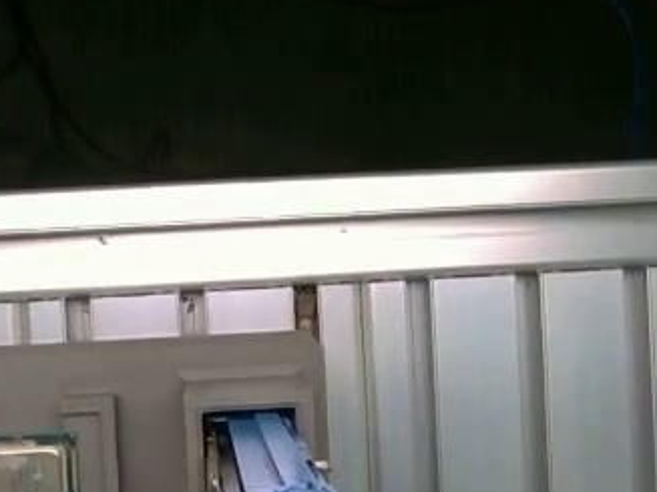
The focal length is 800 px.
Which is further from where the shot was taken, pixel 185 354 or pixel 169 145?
pixel 169 145

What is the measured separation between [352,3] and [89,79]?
38.1 centimetres

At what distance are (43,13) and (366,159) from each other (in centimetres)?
49.1

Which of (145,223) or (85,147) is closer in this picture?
(145,223)

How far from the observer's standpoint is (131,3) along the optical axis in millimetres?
1086

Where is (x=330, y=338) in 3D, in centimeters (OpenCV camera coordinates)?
(0.0, 3.3, 28.1)

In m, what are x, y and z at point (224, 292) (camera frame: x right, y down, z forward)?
(-0.037, 0.016, 0.276)

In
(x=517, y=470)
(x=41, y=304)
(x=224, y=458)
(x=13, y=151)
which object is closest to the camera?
(x=224, y=458)

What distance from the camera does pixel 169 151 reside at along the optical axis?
1086 mm

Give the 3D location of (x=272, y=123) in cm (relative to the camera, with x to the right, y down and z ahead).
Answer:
(-8.0, -16.9, 110.8)

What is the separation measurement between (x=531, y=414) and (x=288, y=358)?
9.1 cm

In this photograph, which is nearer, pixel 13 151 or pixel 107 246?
pixel 107 246

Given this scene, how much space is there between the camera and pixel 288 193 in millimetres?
280

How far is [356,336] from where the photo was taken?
28.2cm

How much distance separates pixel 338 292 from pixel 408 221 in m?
0.036

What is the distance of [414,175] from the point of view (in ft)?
0.942

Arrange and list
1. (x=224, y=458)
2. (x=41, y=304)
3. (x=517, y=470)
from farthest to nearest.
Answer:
1. (x=517, y=470)
2. (x=41, y=304)
3. (x=224, y=458)

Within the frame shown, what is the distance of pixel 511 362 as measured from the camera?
29.0cm

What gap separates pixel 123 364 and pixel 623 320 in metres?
0.179

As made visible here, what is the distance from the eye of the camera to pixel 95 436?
0.252 meters

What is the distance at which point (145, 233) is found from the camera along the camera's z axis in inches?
10.76

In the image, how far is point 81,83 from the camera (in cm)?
107.3

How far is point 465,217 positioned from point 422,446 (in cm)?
8.3
